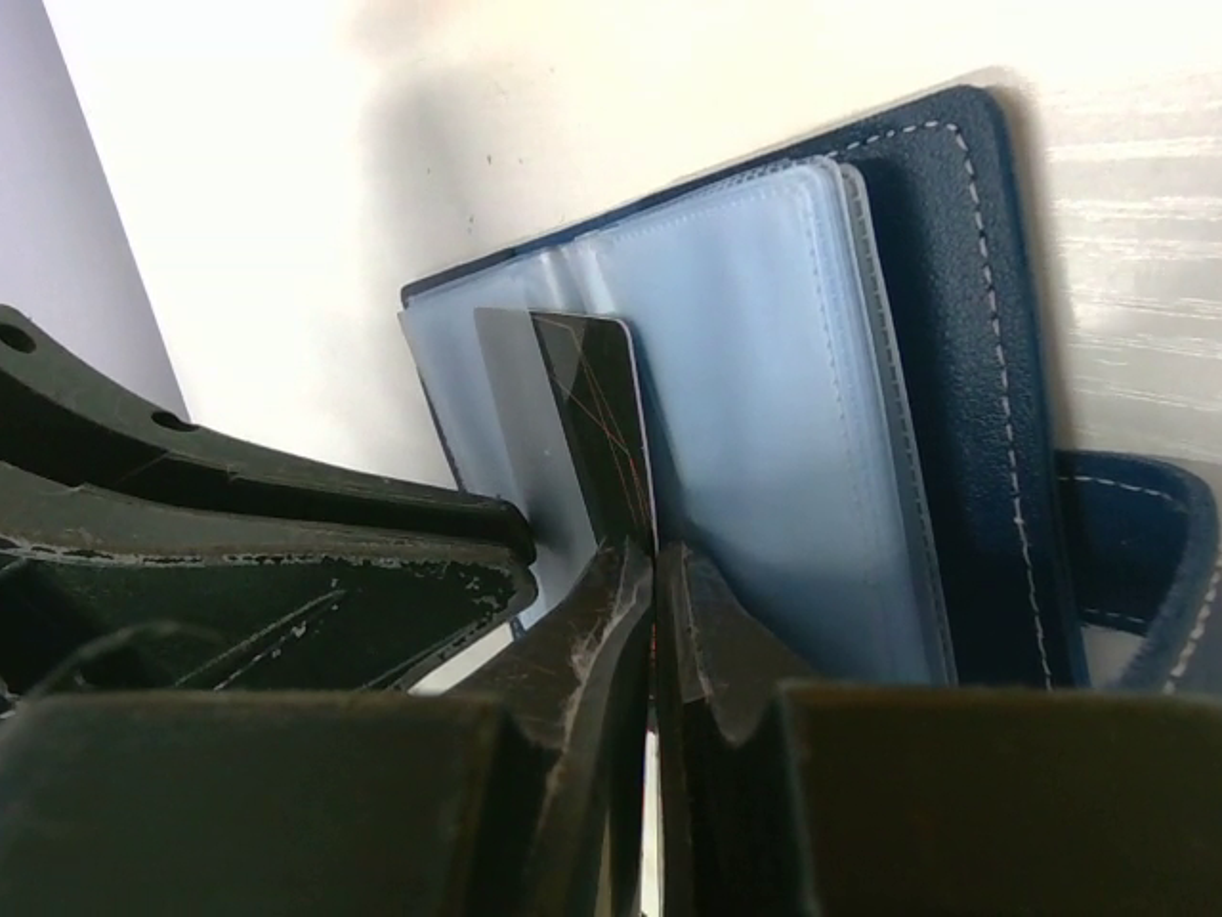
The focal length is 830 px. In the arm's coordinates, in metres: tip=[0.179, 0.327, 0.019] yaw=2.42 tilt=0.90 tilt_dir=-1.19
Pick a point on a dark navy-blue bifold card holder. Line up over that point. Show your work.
Dark navy-blue bifold card holder: at (1077, 533)
Where the gripper would land: (655, 556)
Error right in the image ≈ 0.065 m
Error up in the image ≈ 0.036 m
Image right, in the arm's axes = (cos(yaw), sin(yaw)) = (cos(2.42), sin(2.42)) = (-0.751, 0.661)
Image up, in the arm's axes = (-sin(yaw), cos(yaw)) = (-0.661, -0.751)
Move = error right × image right + error up × image up = 0.065 × (-0.751, 0.661) + 0.036 × (-0.661, -0.751) = (-0.073, 0.016) m
Target = tip + move = (0.179, 0.327) + (-0.073, 0.016) = (0.106, 0.343) m
Length of the move = √((-0.073)² + 0.016²) = 0.075 m
Lined up before moving (within 0.02 m)? 0.075 ≥ 0.02, so no
